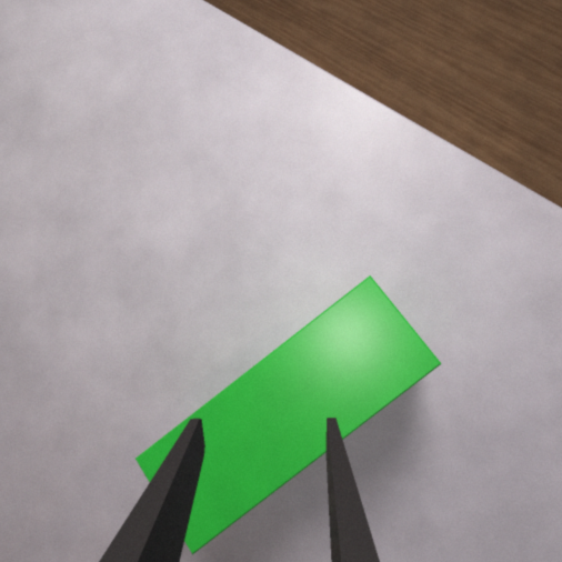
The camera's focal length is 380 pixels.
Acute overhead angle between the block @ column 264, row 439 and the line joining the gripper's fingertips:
38 degrees
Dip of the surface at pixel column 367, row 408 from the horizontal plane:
0 degrees
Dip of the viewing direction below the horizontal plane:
77 degrees
